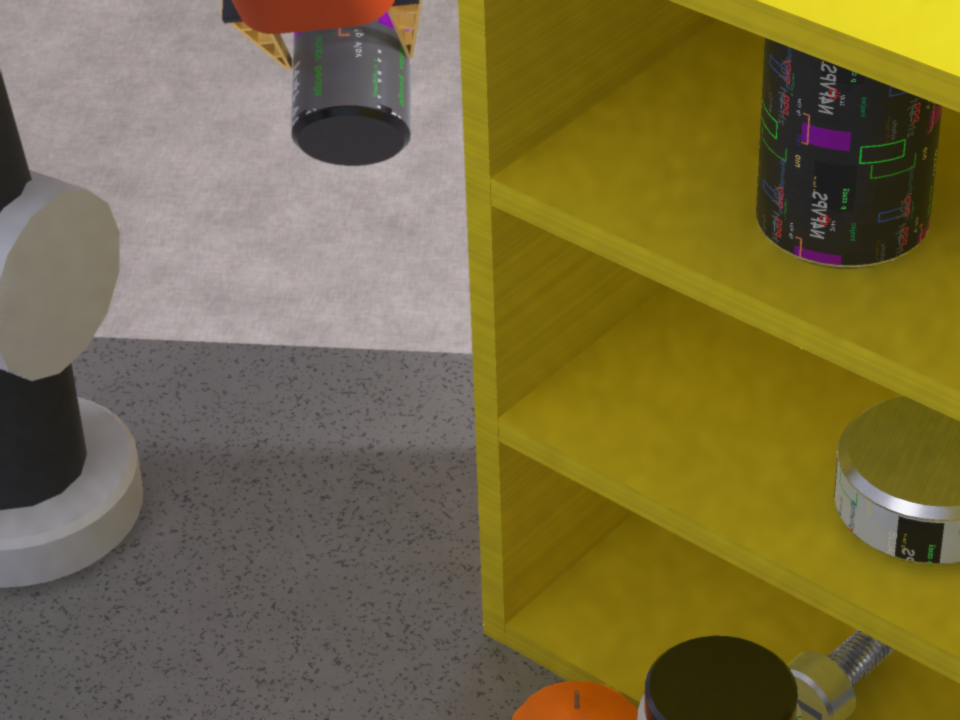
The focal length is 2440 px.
Input: What depth does the camera see the can at pixel (351, 93) at? Answer in a sentence.
Output: The can at pixel (351, 93) appears at a camera distance of 1.48 m.
Input: Pixel (342, 350) and pixel (902, 434): which of them is farther from the lens? Answer in a sentence.
Output: Of pixel (342, 350) and pixel (902, 434), the camera is farther from pixel (342, 350).
Input: Quick check: how far is pixel (139, 328) from the can at pixel (351, 93)? Answer in a sentence.
Output: The direct distance between pixel (139, 328) and the can at pixel (351, 93) works out to 1.06 m.
Input: Along the viewing direction, how far away is the bolt at pixel (835, 676)? Answer in a sentence.
Output: The distance from the camera to the bolt at pixel (835, 676) is 1.17 m.
